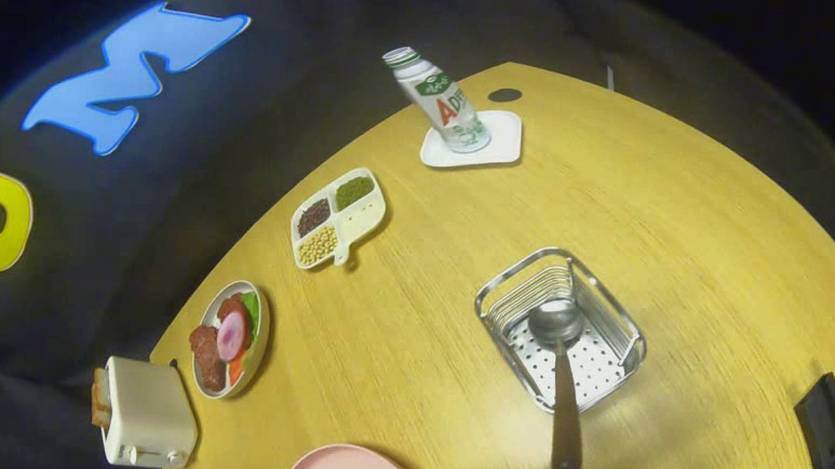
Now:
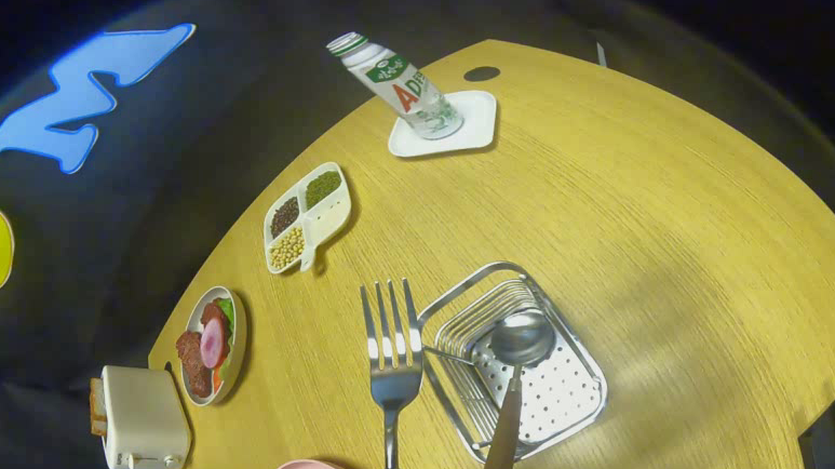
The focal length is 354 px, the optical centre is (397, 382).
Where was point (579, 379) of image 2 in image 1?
[606, 358]
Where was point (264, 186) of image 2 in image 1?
[289, 188]
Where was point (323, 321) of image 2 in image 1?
[355, 313]
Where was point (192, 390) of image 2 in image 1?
[205, 383]
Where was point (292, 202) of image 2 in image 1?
[321, 204]
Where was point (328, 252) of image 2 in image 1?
[361, 250]
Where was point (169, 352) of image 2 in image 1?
[176, 348]
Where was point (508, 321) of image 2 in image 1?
[543, 307]
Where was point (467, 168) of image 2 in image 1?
[495, 179]
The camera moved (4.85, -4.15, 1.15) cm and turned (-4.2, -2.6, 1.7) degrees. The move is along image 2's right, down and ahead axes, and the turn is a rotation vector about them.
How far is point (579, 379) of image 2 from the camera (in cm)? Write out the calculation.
Same point in image 1: (606, 358)
Lens distortion: too large to triangulate
Depth ~ 22.6 cm
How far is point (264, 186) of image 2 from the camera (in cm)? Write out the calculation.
Same point in image 1: (289, 188)
Lens distortion: too large to triangulate
Depth ~ 53.6 cm
